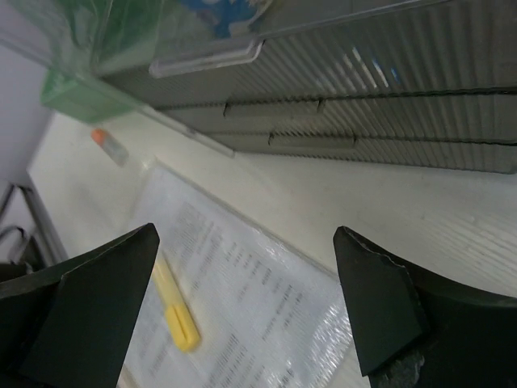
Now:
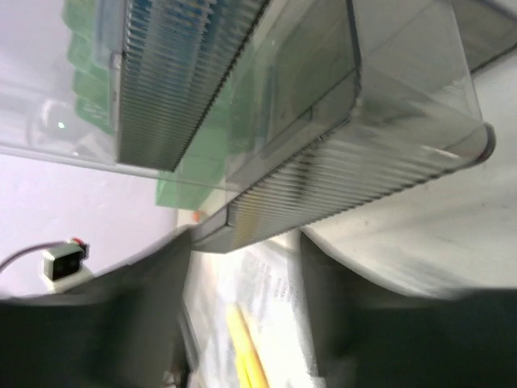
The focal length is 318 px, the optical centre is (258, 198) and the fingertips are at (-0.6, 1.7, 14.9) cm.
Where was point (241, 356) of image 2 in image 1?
[173, 308]
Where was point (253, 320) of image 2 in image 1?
[188, 274]
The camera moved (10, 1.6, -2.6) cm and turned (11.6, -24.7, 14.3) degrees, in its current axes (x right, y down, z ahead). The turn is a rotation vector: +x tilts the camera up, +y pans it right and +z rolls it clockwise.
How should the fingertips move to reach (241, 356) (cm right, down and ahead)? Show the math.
Same point in image 1: (173, 308)
Lens distortion: small
Corrected for the turn = (173, 308) rotated by (-11.6, 24.7, -14.3) degrees = (352, 389)
Shift in x = 352 - 241 = 111 px
Pixels from centre = 352 - 258 = 94 px
Depth = (focal length * move right - pixels from centre * move ahead) / shift = (318 * 10 - 94 * (-2.6)) / 111 = (3180 - (-244.4)) / 111 = 3424.4 / 111 = 30.9 cm
Right of the camera = (x - centre x) * depth / focal length = (241 - 258) * 30.9 / 318 = -1.7 cm
Down from the camera = (y - centre y) * depth / focal length = (356 - 198) * 30.9 / 318 = 15.4 cm
From the fingertips = (right, down, depth) - fingertips = (-1.7, 15.4, 30.9) - (-0.6, 1.7, 14.9) = (-1.1, 13.7, 16.0) cm
Between the fingers? no
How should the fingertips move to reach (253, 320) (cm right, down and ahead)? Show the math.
Same point in image 1: (188, 274)
Lens distortion: small
Corrected for the turn = (188, 274) rotated by (-11.6, 24.7, -14.3) degrees = (358, 347)
Shift in x = 358 - 253 = 105 px
Pixels from centre = 358 - 258 = 100 px
Depth = (focal length * move right - pixels from centre * move ahead) / shift = (318 * 10 - 100 * (-2.6)) / 105 = (3180 - (-260)) / 105 = 3440 / 105 = 32.8 cm
Right of the camera = (x - centre x) * depth / focal length = (253 - 258) * 32.8 / 318 = -0.5 cm
Down from the camera = (y - centre y) * depth / focal length = (320 - 198) * 32.8 / 318 = 12.6 cm
From the fingertips = (right, down, depth) - fingertips = (-0.5, 12.6, 32.8) - (-0.6, 1.7, 14.9) = (0.1, 10.9, 17.9) cm
Between the fingers? no
